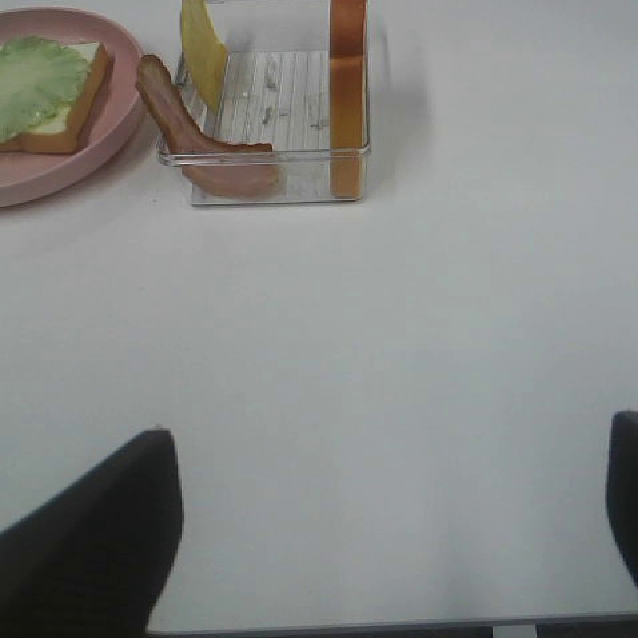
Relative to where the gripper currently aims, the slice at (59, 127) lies eight inches left and one inch up.
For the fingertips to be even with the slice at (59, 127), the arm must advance fifteen inches.
